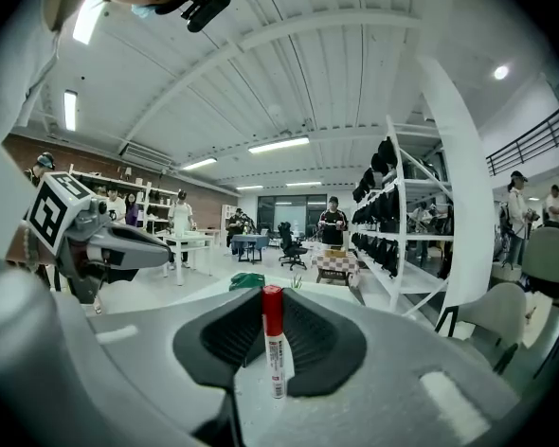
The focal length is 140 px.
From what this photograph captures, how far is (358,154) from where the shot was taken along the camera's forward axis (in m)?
3.066

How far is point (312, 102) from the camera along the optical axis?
170.3 centimetres

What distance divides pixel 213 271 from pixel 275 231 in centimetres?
281.4

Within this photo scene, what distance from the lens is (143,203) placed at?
268.8 centimetres

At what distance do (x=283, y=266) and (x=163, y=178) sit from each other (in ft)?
14.267

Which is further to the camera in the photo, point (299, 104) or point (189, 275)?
point (189, 275)

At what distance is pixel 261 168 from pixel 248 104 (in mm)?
2451

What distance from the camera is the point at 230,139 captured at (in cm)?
268.8

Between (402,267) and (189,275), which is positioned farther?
(189,275)

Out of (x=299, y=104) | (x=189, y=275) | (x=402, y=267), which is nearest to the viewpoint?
(x=402, y=267)

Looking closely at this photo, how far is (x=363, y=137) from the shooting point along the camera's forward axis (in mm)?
2134

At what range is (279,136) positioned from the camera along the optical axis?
260.8cm

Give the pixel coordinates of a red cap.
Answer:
(272, 312)

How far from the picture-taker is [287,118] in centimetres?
209.6

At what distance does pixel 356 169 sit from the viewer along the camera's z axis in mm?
3803

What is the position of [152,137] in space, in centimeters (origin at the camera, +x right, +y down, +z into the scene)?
(-279.6, -188.6, 217.7)

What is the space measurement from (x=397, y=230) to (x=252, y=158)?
11.536 feet

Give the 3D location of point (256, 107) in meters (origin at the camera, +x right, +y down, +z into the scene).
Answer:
(-0.342, -1.800, 1.823)
